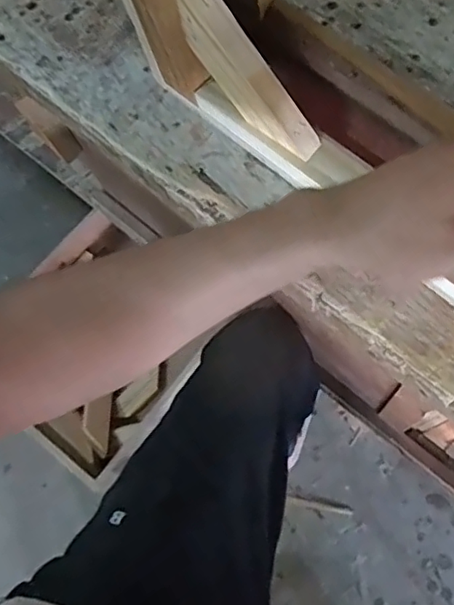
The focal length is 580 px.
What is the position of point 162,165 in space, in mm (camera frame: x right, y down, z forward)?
(-50, -111, 463)

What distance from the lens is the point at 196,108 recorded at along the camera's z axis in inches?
18.25

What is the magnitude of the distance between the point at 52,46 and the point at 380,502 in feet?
2.997

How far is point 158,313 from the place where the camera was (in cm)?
32.4

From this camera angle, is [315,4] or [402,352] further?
[315,4]

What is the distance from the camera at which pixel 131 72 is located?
1.618ft

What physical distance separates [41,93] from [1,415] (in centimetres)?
28.4

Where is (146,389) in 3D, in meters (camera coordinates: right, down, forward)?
(-0.141, 0.155, 1.139)

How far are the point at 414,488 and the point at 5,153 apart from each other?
1134mm

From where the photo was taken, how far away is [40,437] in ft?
3.706

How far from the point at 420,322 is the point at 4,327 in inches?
10.21

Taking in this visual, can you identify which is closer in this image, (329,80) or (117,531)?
(329,80)

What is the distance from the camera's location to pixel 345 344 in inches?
24.77

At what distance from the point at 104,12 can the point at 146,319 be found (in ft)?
1.113

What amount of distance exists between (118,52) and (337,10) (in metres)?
0.199

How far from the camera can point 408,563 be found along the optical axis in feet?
3.418

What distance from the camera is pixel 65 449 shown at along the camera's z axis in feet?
3.675

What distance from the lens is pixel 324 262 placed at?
300mm

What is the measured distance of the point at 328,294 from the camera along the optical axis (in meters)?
0.412

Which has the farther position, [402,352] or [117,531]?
[117,531]

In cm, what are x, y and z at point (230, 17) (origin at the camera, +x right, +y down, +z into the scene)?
(0.2, -18.3, 35.4)
